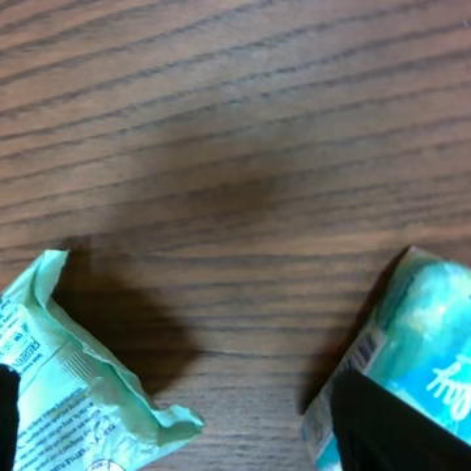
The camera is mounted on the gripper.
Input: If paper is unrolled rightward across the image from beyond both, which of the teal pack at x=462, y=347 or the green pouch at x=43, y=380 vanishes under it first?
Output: The green pouch.
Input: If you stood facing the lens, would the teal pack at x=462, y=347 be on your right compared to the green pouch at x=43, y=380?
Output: No.
